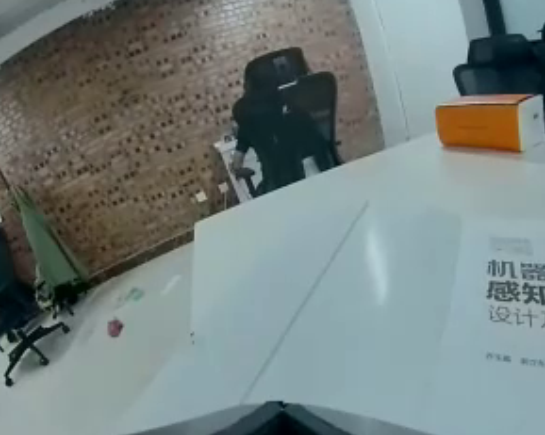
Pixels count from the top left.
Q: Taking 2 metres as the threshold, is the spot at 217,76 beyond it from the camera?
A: Yep.
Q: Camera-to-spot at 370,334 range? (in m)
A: 0.15 metres.
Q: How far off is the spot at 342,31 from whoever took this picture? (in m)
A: 2.68 metres.
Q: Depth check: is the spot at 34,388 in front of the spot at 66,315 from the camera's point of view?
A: Yep.
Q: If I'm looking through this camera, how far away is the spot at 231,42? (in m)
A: 2.51 metres.
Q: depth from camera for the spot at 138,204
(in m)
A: 2.68 metres.
